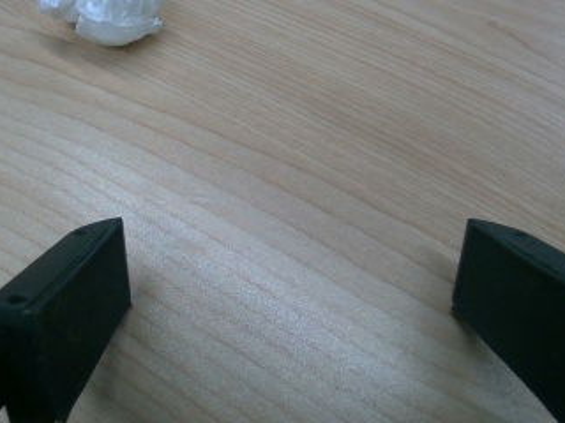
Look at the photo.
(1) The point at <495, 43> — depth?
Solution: 15.1 centimeters
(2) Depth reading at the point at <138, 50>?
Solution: 14.0 centimeters
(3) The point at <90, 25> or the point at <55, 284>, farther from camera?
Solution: the point at <90, 25>
